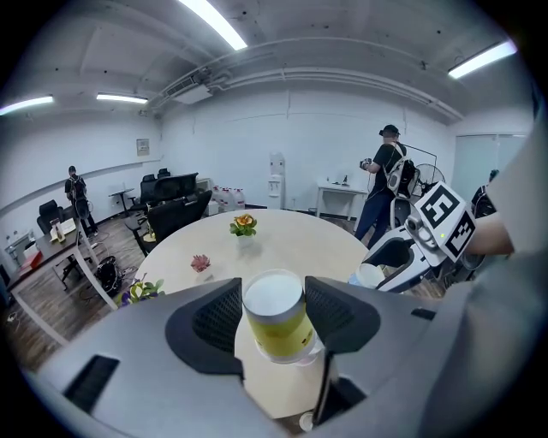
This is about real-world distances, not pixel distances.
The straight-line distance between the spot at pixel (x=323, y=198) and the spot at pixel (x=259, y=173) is 148 centimeters.
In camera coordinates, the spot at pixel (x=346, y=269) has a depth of 41 centimeters.
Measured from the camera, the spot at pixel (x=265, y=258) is 48 centimeters away.
